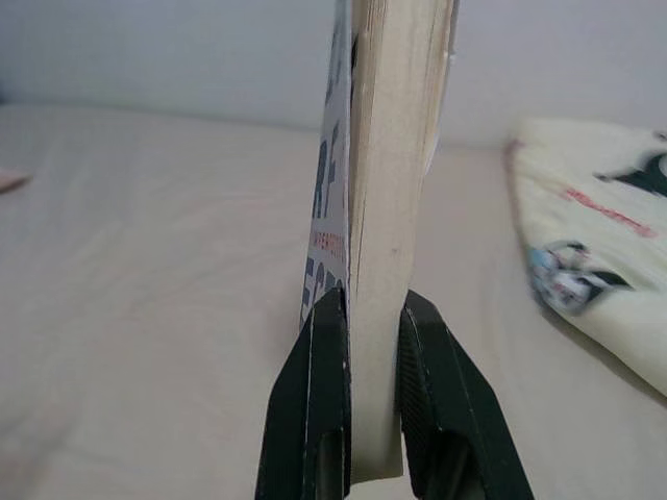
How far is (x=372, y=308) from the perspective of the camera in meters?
0.09

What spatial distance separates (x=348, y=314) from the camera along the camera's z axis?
0.09 m

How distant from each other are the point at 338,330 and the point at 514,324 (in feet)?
1.69

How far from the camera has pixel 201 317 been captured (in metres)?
0.54

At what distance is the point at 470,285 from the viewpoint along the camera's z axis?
0.59 m

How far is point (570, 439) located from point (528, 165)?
49.4cm

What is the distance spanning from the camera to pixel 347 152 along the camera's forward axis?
0.09 metres

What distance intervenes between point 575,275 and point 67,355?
0.62 m

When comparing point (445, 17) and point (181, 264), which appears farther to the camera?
point (181, 264)

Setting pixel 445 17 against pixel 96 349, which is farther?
pixel 96 349

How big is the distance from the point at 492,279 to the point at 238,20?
0.67 m

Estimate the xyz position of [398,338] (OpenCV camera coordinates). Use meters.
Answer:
(0.013, 0.019, 0.086)

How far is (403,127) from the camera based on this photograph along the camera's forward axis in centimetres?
8.9

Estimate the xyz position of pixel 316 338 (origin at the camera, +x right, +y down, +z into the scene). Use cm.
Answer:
(-0.3, 1.7, 8.1)

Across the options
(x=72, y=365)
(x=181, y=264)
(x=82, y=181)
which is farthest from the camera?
(x=82, y=181)

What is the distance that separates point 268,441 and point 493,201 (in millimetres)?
752

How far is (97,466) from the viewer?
1.324ft

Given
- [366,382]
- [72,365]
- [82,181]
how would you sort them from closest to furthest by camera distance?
[366,382], [72,365], [82,181]

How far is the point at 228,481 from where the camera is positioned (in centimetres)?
39.4

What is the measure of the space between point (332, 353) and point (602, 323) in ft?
1.67

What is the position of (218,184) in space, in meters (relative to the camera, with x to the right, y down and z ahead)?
(-0.212, -0.114, 0.783)

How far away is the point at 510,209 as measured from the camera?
28.66 inches

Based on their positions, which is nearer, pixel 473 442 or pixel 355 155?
pixel 473 442
